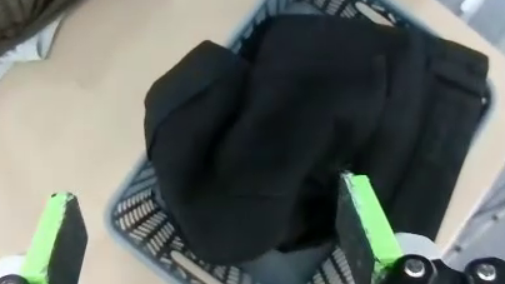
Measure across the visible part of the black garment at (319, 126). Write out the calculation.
Actual size ~ 17.6 cm
Edge pixels: (305, 17), (333, 226)
Size in the image = sqrt((333 - 305)**2 + (226 - 17)**2) = 211 px
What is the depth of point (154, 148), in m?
0.329
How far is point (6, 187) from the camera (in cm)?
50.3
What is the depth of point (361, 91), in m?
0.310
